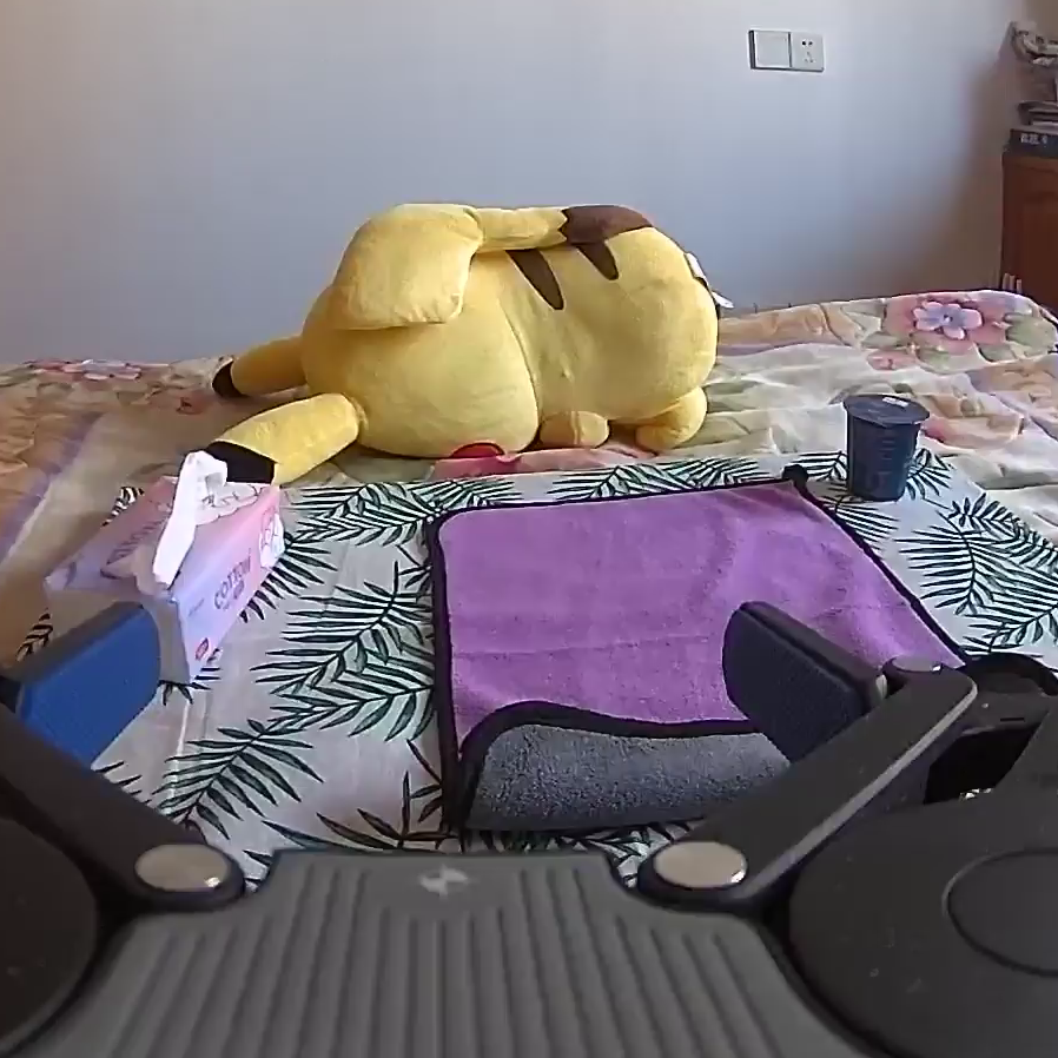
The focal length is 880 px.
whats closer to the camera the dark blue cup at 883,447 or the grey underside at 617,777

The nearer one is the grey underside.

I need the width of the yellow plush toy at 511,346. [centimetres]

Roughly 21.0 centimetres.

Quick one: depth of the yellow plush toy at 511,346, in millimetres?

That's 755 millimetres.

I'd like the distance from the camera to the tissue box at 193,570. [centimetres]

That's 44.3 centimetres.

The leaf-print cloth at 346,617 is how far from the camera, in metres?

0.494 metres from the camera.

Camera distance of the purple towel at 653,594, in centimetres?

49.2 centimetres from the camera.

